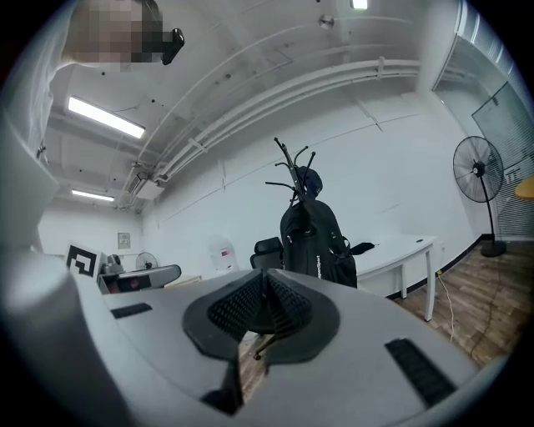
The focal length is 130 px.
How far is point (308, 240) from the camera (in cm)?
56.7
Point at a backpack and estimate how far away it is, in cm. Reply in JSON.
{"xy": [315, 251], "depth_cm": 51.8}
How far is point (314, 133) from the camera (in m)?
1.52
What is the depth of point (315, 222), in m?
0.52
